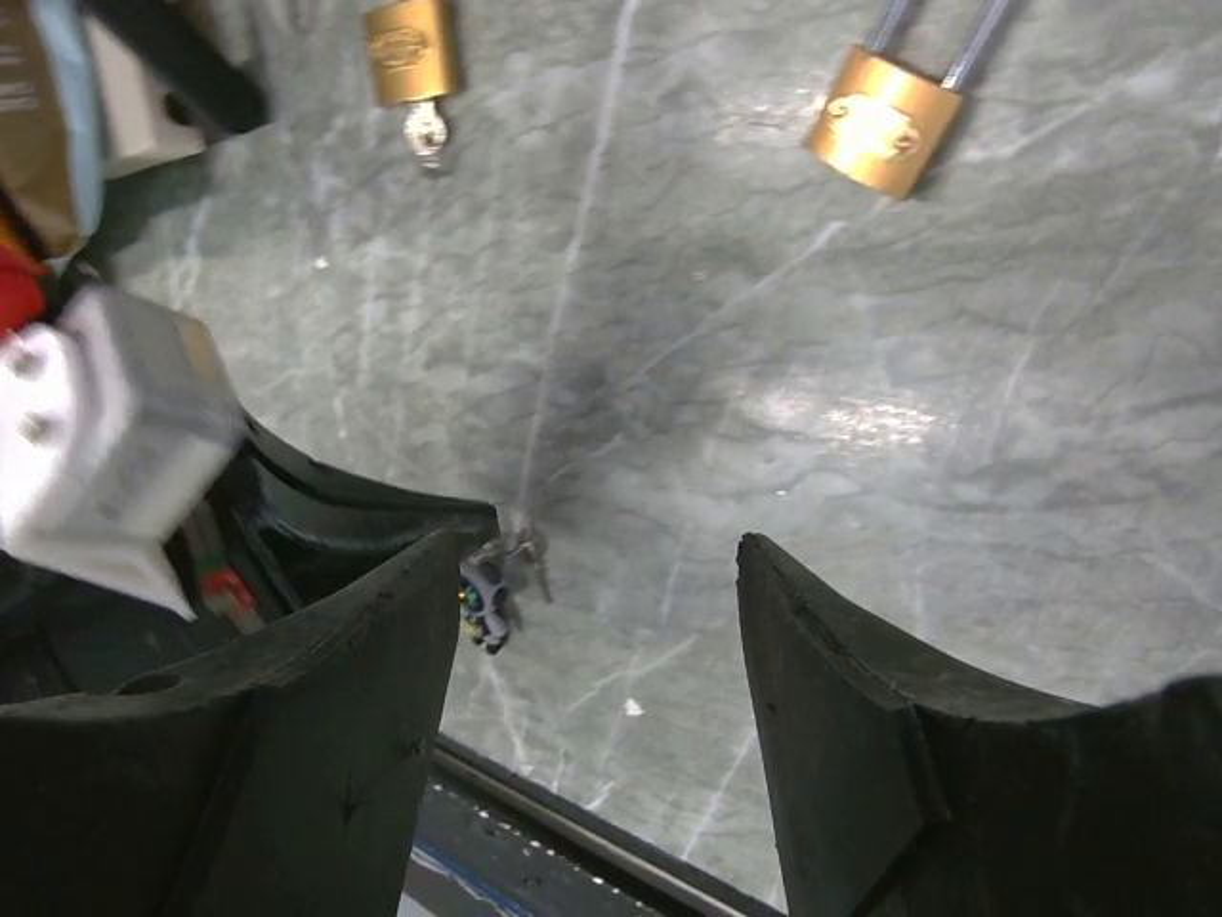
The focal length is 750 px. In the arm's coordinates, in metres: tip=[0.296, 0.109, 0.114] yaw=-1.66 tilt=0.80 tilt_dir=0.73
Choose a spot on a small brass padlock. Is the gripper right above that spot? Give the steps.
Small brass padlock: pixel (409, 37)
Going straight down, the gripper lands at: (815, 418)
Gap right in the image ≈ -0.153 m
Gap up in the image ≈ 0.113 m
Image right, in the arm's axes = (cos(yaw), sin(yaw)) = (cos(-1.66), sin(-1.66)) = (-0.089, -0.996)
Image up, in the arm's axes = (-sin(yaw), cos(yaw)) = (0.996, -0.089)
Move = gap right × image right + gap up × image up = -0.153 × (-0.089, -0.996) + 0.113 × (0.996, -0.089) = (0.126, 0.142) m
Goal = tip + move = (0.296, 0.109) + (0.126, 0.142) = (0.422, 0.251) m
Length of the move = √(0.126² + 0.142²) = 0.190 m
Lined up (within 0.02 m)? 0.190 ≥ 0.02, so no
